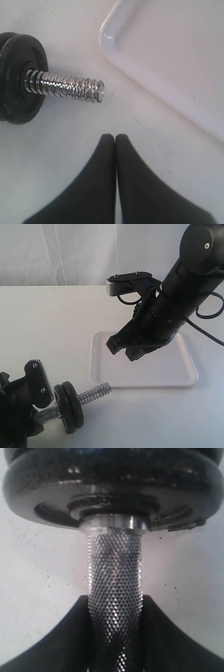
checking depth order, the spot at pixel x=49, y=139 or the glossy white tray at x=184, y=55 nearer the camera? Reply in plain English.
The glossy white tray at x=184, y=55, by the look of it.
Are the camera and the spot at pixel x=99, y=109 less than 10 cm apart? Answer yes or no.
no
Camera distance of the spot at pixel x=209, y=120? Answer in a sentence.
The spot at pixel x=209, y=120 sits about 22.6 cm away.
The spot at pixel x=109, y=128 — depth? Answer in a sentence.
The depth is 24.9 cm.
